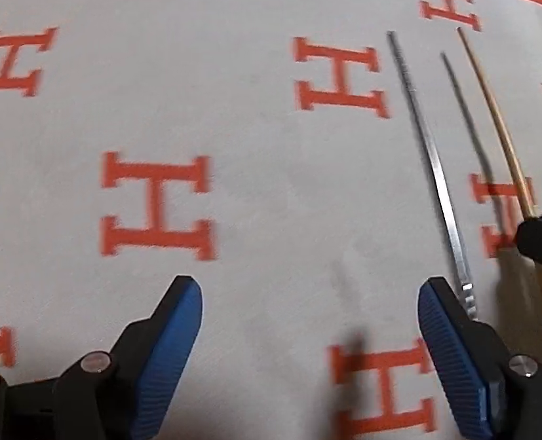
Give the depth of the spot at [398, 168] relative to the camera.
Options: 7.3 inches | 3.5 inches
7.3 inches
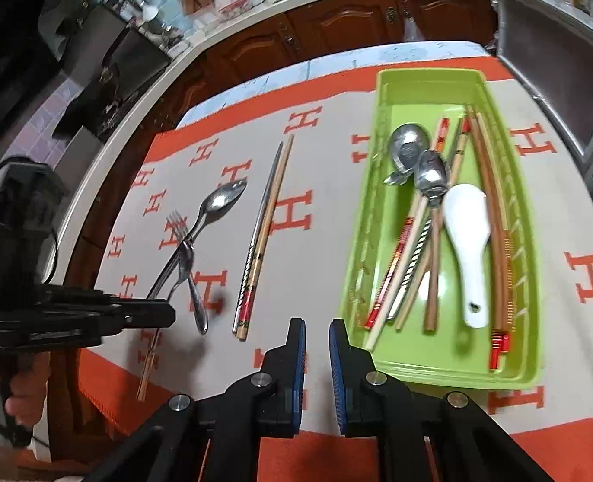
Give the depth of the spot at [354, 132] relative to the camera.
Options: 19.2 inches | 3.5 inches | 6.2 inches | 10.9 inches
10.9 inches
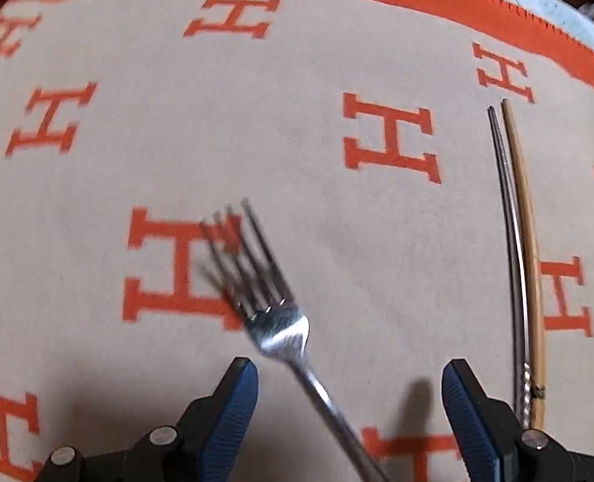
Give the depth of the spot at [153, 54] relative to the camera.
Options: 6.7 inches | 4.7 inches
6.7 inches
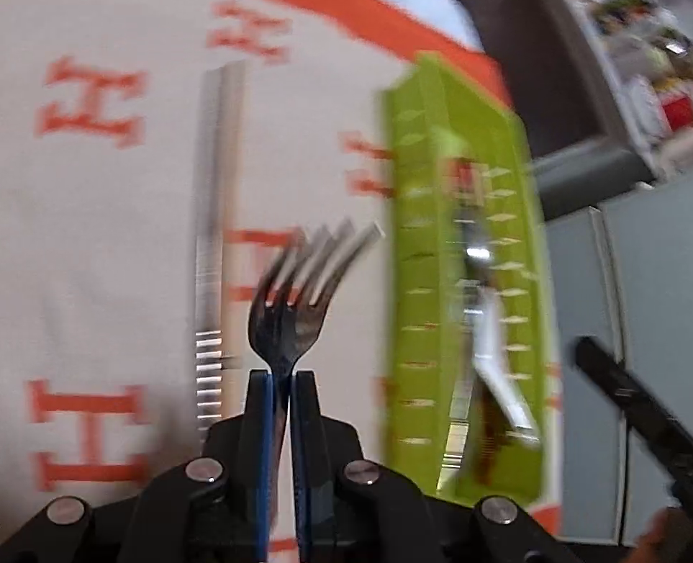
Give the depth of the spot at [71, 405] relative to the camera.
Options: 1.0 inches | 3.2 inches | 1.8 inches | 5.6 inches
5.6 inches
